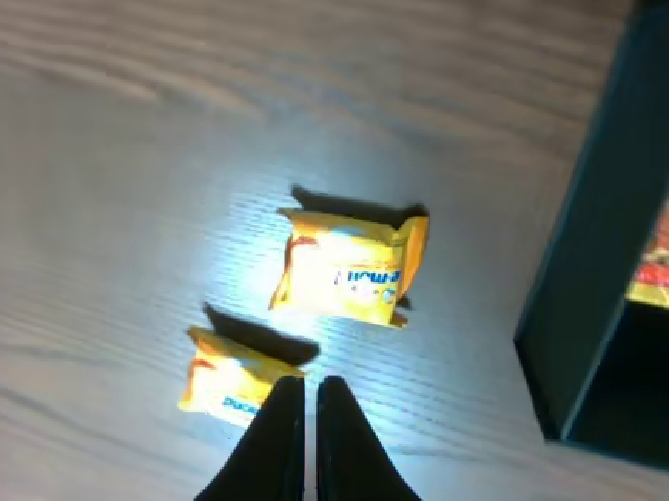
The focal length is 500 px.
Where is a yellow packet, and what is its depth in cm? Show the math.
Position in the image: (353, 256)
Edge pixels: (286, 258), (415, 273)
Size in pixels = √((415 − 286)² + (273 − 258)²) = 130 px
Physical size ≈ 6.9 cm
Depth = focal length × physical size / size in pixels = 500 × 6.9 / 130 = 26.5 cm
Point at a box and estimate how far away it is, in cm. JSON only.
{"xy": [665, 386], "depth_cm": 24.8}
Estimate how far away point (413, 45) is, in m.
0.245
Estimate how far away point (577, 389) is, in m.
0.197
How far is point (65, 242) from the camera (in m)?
0.323
